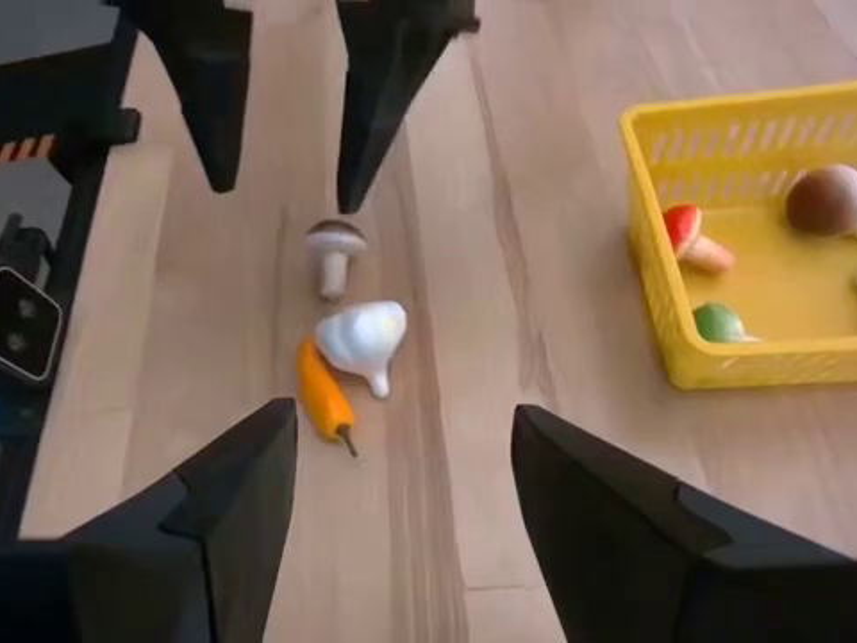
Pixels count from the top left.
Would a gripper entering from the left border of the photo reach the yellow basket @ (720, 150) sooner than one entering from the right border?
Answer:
no
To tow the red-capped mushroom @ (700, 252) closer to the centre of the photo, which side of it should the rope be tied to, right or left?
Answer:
left
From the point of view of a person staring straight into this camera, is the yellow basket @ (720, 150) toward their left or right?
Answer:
left
